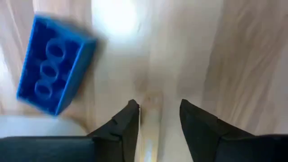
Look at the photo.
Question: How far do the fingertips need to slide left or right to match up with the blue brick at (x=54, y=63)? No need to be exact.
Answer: left 7 centimeters

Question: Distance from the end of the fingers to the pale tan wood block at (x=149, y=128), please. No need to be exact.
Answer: 3 centimeters

